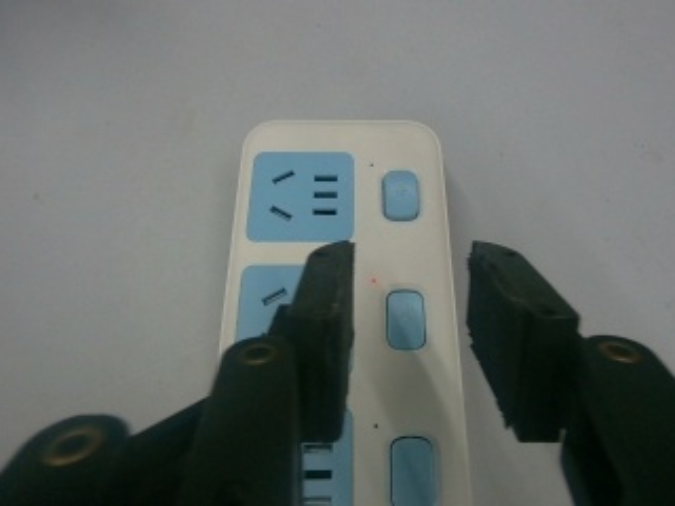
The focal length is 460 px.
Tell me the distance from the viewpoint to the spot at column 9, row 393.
About 162 millimetres.
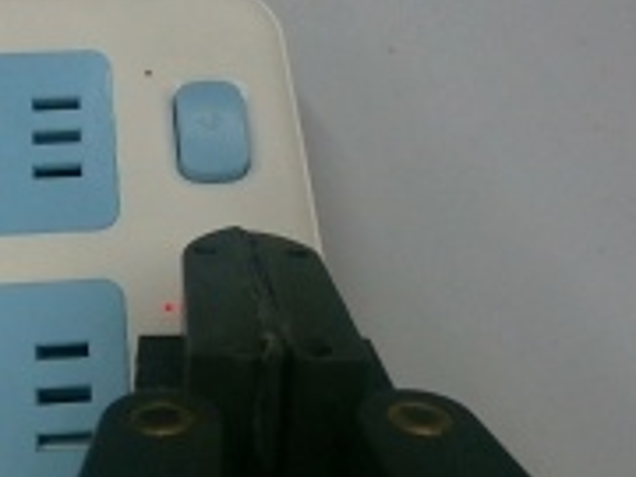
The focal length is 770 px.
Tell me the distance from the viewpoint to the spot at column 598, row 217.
About 168 millimetres.
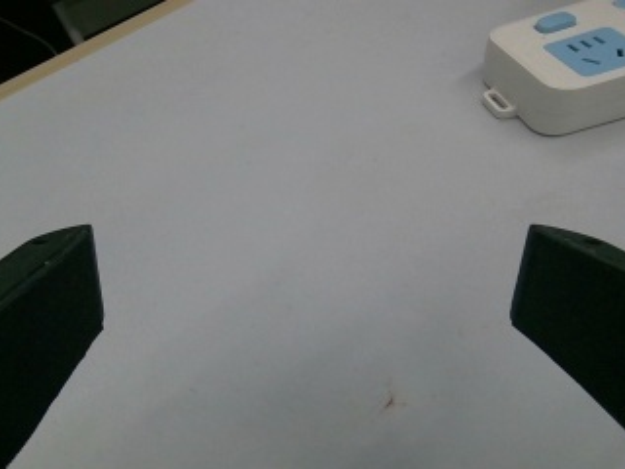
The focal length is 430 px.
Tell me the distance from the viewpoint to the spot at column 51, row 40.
About 1118 millimetres.
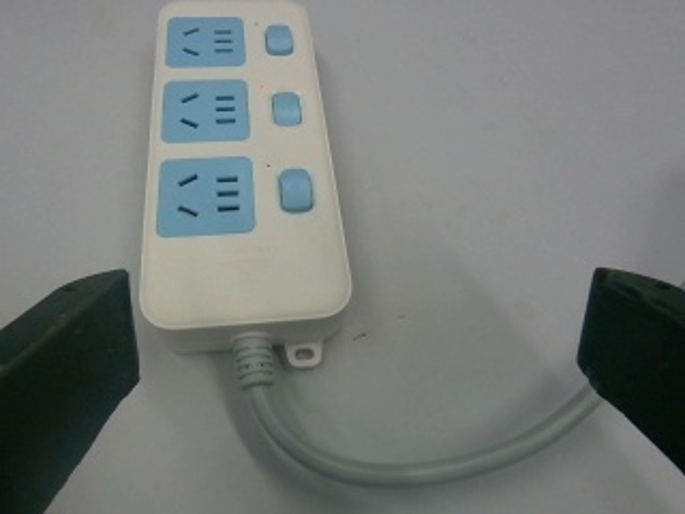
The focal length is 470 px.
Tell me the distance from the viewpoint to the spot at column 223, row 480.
About 151 millimetres.
